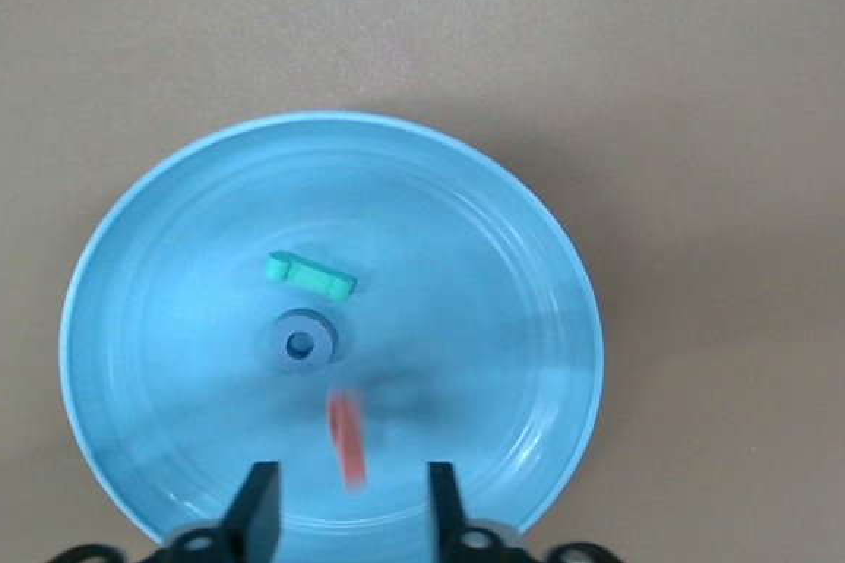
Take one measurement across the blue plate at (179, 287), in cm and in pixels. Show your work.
Actual span ≈ 19.5 cm
Edges: (90, 239), (575, 468)
Apparent span = √((575 - 90)² + (468 - 239)²) = 536 px
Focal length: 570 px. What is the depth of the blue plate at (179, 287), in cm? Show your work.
Distance = focal length × actual span / apparent span = 570 × 19.5 / 536 = 20.7 cm
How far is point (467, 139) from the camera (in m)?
0.210
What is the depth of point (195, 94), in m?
0.203
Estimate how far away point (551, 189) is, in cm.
21.6
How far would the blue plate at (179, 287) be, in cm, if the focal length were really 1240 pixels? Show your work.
Distance = focal length × actual span / apparent span = 1240 × 19.5 / 536 = 45.1 cm
